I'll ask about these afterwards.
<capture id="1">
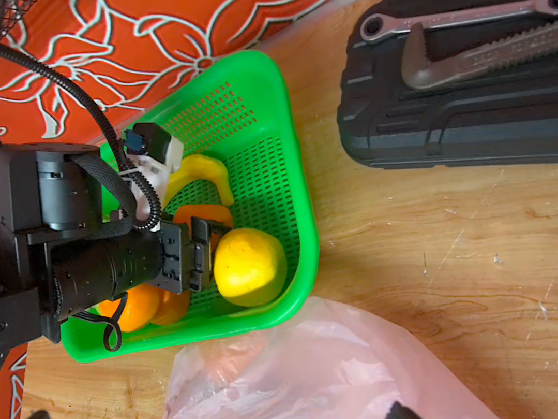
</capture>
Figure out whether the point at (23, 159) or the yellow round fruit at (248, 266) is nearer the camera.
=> the point at (23, 159)
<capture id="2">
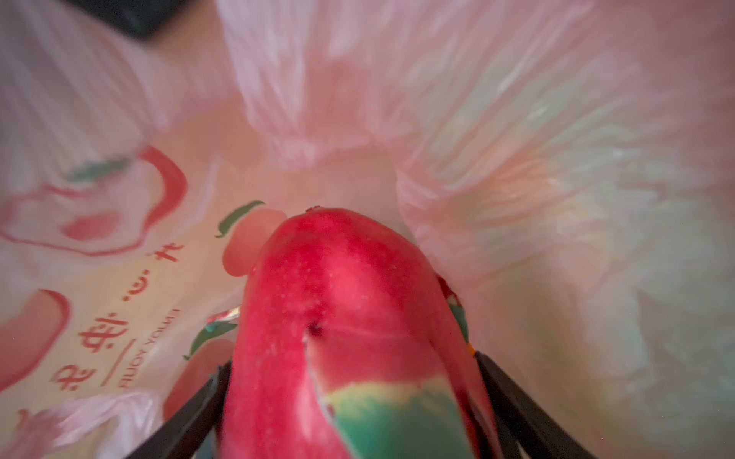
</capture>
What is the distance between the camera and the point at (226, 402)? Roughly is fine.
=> approx. 7 cm
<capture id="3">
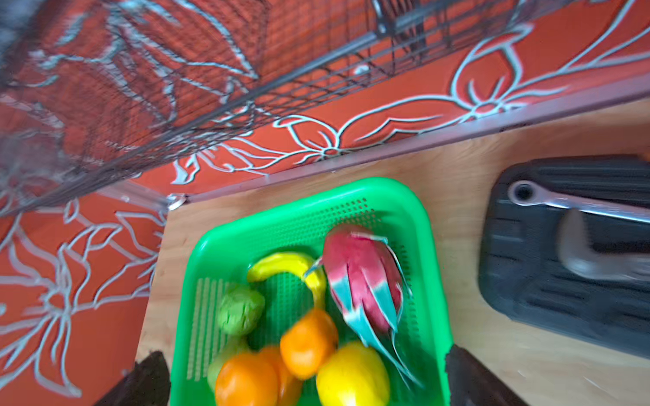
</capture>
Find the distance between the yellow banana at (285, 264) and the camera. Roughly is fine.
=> approx. 43 cm
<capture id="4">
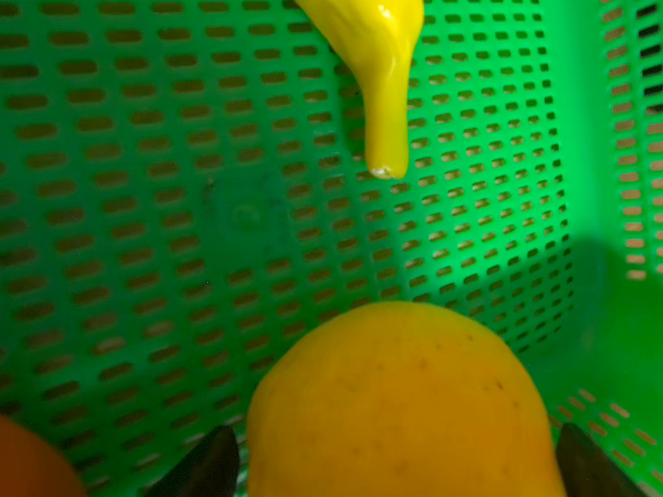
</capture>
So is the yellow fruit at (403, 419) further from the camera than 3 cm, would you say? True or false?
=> true
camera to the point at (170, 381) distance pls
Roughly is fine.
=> approx. 12 cm
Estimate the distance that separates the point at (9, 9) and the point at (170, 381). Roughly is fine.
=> approx. 9 cm
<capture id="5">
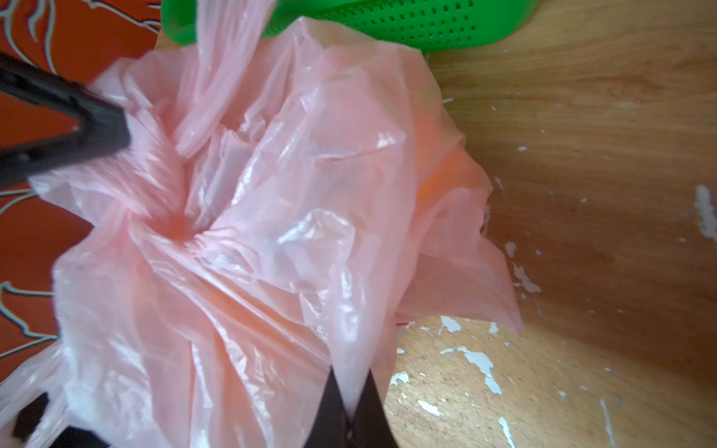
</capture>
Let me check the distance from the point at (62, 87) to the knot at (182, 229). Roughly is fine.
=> approx. 6 cm
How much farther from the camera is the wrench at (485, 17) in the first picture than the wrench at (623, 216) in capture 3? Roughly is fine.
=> 5 cm
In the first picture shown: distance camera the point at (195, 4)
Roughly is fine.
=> approx. 45 cm
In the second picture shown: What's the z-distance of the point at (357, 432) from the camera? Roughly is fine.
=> approx. 5 cm
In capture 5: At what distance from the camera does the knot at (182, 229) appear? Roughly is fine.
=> approx. 10 cm
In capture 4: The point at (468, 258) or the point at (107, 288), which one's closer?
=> the point at (107, 288)
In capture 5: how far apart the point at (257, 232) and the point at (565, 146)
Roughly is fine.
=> approx. 20 cm
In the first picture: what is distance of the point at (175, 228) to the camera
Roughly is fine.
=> approx. 31 cm
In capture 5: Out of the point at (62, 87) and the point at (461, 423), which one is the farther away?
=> the point at (461, 423)
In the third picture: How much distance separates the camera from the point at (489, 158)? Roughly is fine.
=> approx. 37 cm
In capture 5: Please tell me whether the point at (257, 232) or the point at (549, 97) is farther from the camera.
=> the point at (549, 97)
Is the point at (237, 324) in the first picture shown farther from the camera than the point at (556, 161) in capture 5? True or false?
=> true
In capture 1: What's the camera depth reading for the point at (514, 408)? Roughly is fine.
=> approx. 29 cm
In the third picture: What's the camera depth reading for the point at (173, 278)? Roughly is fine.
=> approx. 63 cm
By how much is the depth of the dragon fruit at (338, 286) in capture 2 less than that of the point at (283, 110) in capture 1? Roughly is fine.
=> 26 cm
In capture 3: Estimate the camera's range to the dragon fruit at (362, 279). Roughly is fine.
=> approx. 31 cm
